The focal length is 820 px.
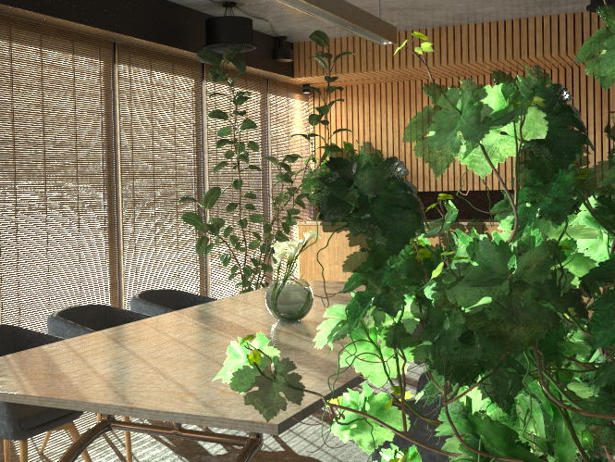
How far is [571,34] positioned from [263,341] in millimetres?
8343

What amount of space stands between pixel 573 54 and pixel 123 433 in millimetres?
5955

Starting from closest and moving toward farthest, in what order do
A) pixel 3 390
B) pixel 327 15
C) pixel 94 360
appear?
1. pixel 3 390
2. pixel 94 360
3. pixel 327 15

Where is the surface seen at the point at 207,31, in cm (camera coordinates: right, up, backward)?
(-94, 188, -764)

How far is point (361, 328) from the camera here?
3.42ft

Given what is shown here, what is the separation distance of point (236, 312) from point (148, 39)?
3.11m

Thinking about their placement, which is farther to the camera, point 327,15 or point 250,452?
point 327,15

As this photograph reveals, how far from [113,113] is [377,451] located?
4.69m

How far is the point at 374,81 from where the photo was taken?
10448mm

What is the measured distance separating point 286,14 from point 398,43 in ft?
5.51

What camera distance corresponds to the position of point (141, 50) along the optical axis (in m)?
7.61

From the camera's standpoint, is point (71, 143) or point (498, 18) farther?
point (498, 18)

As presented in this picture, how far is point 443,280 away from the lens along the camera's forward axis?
0.69 m

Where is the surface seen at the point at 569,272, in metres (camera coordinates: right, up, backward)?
(0.22, -0.03, -0.69)

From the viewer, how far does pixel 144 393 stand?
3269 millimetres

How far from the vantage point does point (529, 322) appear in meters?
0.67

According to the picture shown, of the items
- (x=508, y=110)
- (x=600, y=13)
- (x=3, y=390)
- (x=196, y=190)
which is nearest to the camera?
(x=508, y=110)

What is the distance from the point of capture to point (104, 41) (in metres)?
7.10

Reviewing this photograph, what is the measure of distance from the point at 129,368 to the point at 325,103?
4.97 meters

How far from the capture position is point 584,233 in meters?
1.11

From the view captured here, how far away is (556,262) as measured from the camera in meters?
0.69

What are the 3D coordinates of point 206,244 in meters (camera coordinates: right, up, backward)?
(-1.02, -0.14, -8.30)

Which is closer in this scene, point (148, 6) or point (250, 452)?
point (250, 452)
